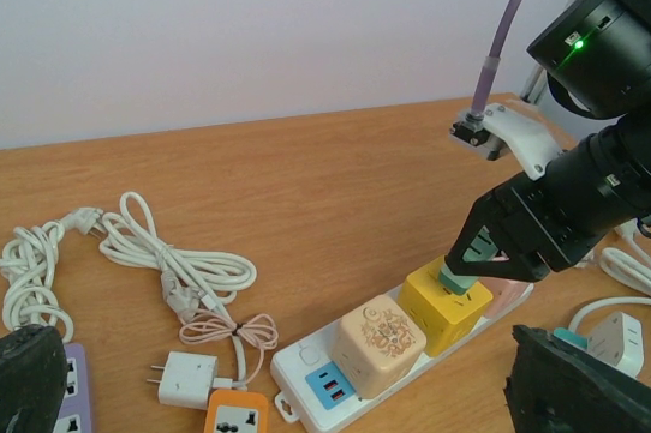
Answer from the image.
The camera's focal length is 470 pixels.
How far off are the gripper fingertips from the white plug seen at (614,340)? Reply in plain English. That's about 17.5 inches.
